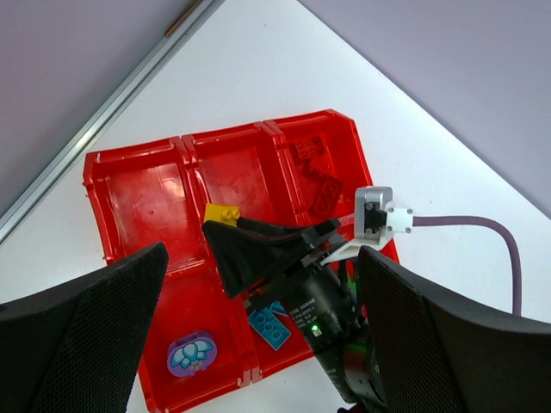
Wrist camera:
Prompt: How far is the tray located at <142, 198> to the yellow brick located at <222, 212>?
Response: 172 mm or so.

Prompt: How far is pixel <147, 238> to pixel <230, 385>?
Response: 219 mm or so.

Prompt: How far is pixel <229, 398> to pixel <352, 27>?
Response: 616 mm or so.

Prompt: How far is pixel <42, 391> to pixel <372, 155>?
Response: 572 mm or so.

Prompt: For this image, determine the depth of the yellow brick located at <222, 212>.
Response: It's 349 mm away.

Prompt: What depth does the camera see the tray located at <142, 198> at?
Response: 462 mm, roughly.

